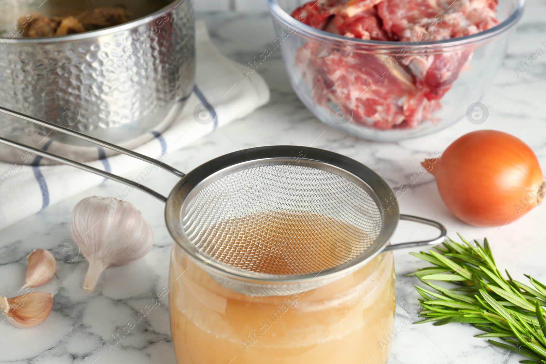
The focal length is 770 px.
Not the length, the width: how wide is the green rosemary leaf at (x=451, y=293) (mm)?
3 millimeters
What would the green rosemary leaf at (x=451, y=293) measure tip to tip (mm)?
30 millimeters
